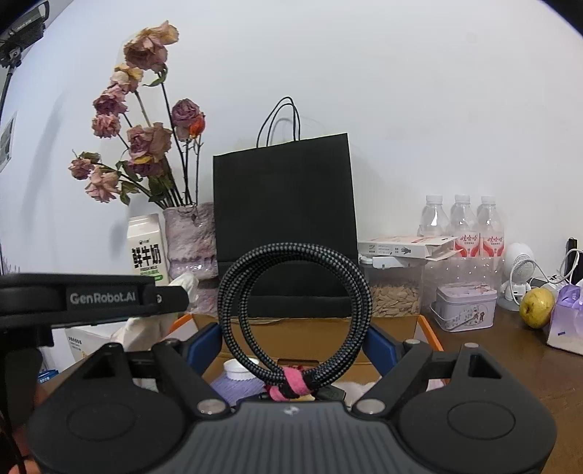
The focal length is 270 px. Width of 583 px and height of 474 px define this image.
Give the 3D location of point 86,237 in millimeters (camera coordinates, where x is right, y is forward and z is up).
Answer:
(-715, 737, 87)

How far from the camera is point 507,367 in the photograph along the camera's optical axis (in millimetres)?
257

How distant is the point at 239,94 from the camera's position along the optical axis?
1.725ft

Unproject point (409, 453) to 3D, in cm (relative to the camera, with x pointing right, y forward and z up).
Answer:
(2.2, 3.9, -3.6)

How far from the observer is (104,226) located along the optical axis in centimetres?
70.2

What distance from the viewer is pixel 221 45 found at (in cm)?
50.5

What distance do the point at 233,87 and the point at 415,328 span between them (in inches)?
24.05

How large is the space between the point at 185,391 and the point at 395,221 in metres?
0.517

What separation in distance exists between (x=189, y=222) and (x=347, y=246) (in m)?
0.291

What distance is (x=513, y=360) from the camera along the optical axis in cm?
26.4

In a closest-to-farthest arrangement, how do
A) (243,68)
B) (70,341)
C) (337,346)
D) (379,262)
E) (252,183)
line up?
(337,346) < (379,262) < (252,183) < (243,68) < (70,341)

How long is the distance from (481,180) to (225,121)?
0.575m

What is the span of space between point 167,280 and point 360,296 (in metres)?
0.485

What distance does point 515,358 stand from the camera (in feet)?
0.875

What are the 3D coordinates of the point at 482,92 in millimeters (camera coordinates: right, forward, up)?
(414, 391, 373)

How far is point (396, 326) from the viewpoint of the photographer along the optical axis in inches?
12.59

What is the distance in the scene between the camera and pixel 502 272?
1.389 ft

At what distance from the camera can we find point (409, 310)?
1.422ft

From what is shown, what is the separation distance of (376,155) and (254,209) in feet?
0.864

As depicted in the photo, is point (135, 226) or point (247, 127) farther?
point (247, 127)

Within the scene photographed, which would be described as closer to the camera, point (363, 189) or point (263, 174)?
point (263, 174)

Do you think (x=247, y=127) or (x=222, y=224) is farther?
(x=247, y=127)

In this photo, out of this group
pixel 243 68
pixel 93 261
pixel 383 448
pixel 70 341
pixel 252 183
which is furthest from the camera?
pixel 70 341
